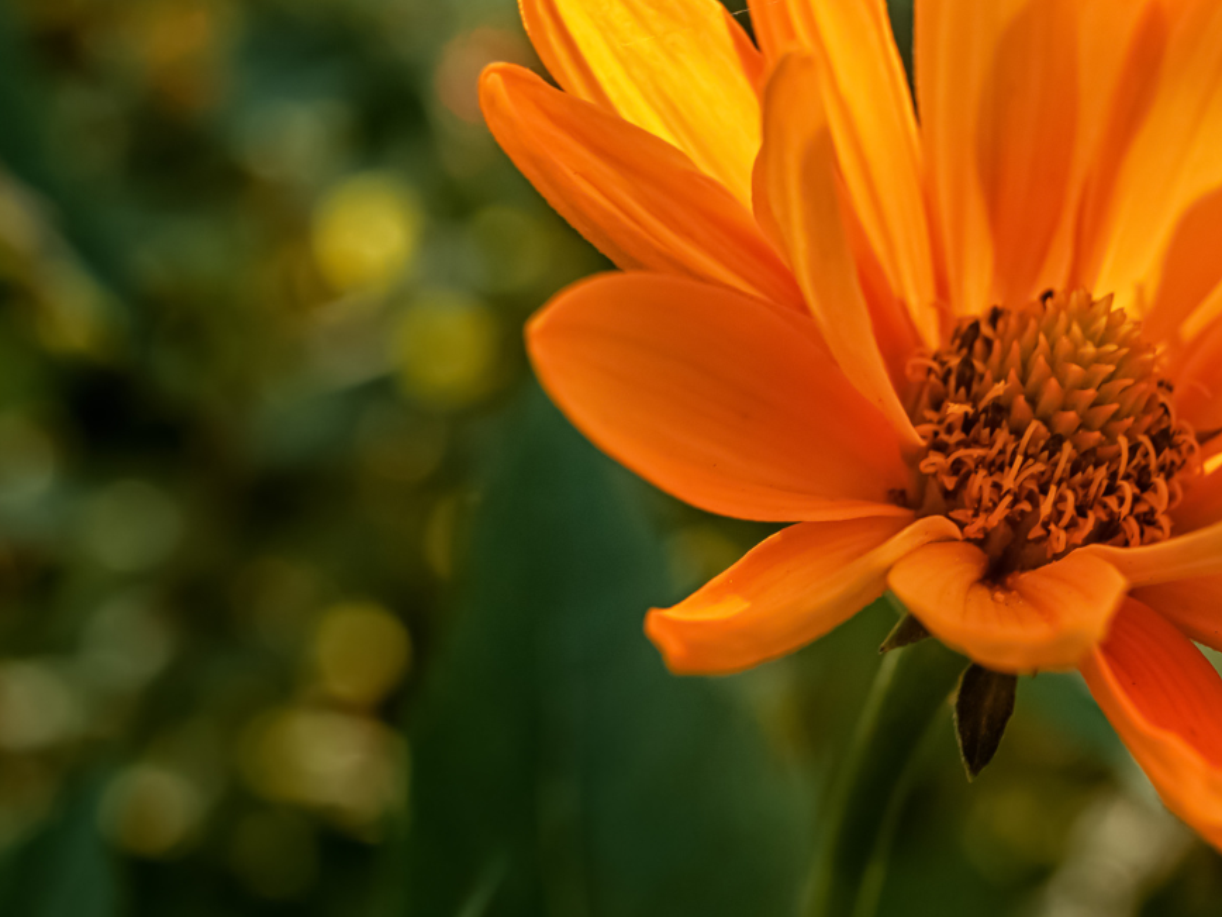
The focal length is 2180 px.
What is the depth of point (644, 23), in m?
0.107
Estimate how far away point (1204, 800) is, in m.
0.089
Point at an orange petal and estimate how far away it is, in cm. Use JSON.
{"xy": [994, 44], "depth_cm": 11.6}
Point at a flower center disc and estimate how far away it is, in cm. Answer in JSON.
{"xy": [1050, 433], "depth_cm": 11.8}
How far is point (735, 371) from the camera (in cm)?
10.2
